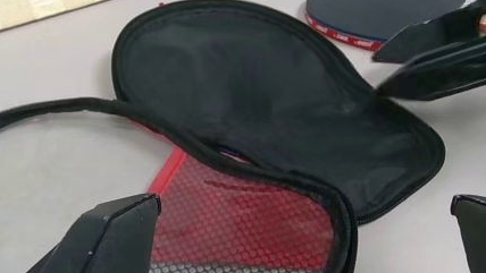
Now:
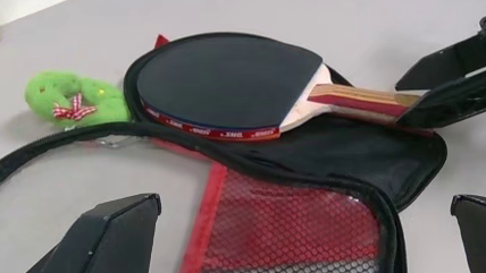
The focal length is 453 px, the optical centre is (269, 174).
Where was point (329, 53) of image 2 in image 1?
hidden
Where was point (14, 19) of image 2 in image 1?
out of view
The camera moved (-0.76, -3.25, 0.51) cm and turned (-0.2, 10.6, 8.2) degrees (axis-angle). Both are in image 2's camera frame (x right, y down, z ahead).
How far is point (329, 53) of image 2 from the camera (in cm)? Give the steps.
Match in image 1: hidden, so can't triangulate
Depth by eye ~ 42.3 cm
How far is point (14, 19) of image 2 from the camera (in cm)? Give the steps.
Match in image 1: out of view, so can't triangulate
Depth by eye ~ 47.6 cm
